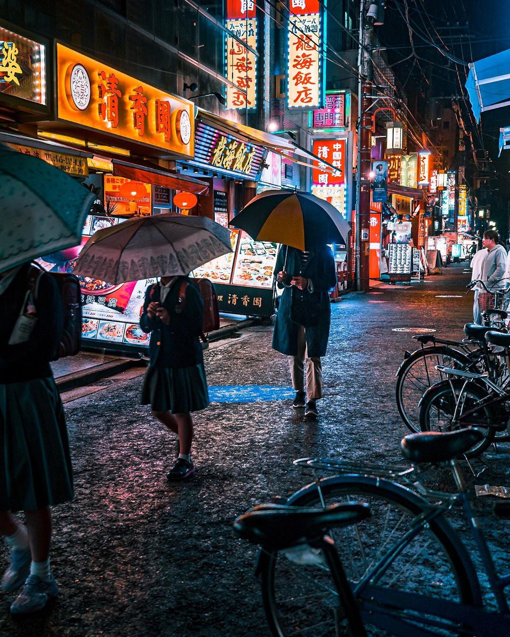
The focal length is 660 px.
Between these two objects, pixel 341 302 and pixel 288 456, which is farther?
pixel 341 302

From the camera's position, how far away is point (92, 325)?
455 inches

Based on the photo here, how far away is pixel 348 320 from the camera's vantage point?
56.8 ft

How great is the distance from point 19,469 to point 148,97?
1272 cm

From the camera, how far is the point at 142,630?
3.36 m

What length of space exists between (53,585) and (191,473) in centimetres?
209

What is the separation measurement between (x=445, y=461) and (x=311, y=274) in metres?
4.79

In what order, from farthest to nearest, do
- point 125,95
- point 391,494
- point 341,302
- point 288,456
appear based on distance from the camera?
point 341,302 > point 125,95 > point 288,456 > point 391,494

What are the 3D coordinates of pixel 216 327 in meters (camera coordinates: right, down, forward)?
(-0.36, 0.09, 6.21)

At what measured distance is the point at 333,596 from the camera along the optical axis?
279 centimetres

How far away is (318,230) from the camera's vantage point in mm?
7047

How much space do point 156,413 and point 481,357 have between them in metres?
3.16

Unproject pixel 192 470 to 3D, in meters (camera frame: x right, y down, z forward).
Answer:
(-0.53, 1.31, 5.68)

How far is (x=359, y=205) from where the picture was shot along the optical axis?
27.6 m

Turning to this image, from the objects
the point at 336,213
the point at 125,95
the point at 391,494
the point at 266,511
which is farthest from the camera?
the point at 125,95

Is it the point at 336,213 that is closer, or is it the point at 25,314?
the point at 25,314

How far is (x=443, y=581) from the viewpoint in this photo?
12.5ft

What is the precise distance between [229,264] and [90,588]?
13.4 metres

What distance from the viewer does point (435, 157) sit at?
60.6 m

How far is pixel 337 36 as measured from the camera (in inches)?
1341

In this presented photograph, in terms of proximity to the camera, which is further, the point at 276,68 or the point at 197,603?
the point at 276,68

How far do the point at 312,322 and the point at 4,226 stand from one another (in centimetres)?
462

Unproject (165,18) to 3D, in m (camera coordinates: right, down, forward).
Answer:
(-2.21, -7.41, 16.34)
